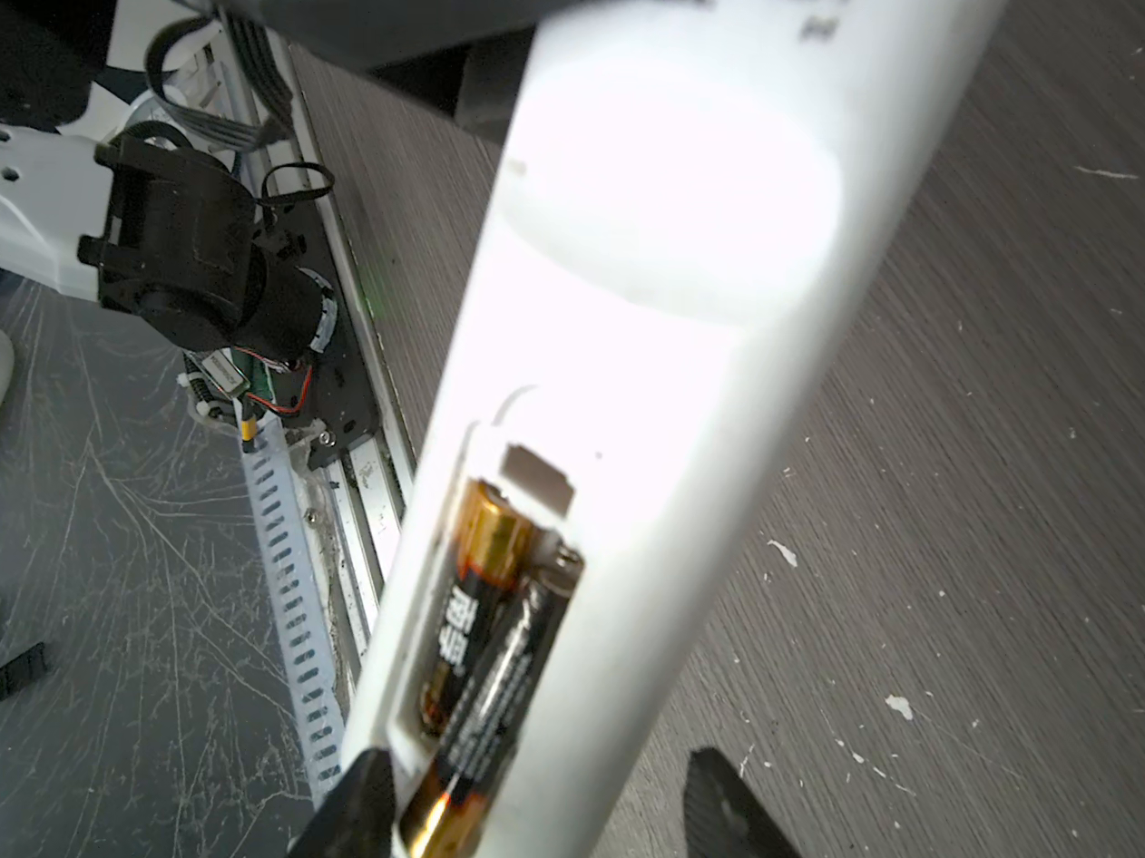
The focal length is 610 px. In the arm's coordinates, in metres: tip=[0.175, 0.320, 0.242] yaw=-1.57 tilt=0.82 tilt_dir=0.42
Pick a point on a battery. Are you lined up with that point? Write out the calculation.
Battery: pixel (451, 800)
Where the gripper would land if lowered straight down: (535, 777)
Offset right in the picture ≈ -0.008 m
Offset up in the picture ≈ -0.001 m
Picture right, in the arm's axes = (cos(yaw), sin(yaw)) = (cos(-1.57), sin(-1.57)) = (0.001, -1.000)
Picture up, in the arm's axes = (-sin(yaw), cos(yaw)) = (1.000, 0.001)
Move = offset right * picture right + offset up * picture up = -0.008 * (0.001, -1.000) + (-0.001) * (1.000, 0.001) = (-0.001, 0.008) m
New position = tip + move = (0.175, 0.320) + (-0.001, 0.008) = (0.174, 0.328) m
Length of the move = sqrt((-0.001)^2 + 0.008^2) = 0.008 m
Lined up (within 0.02 m)? 0.008 < 0.02, so yes
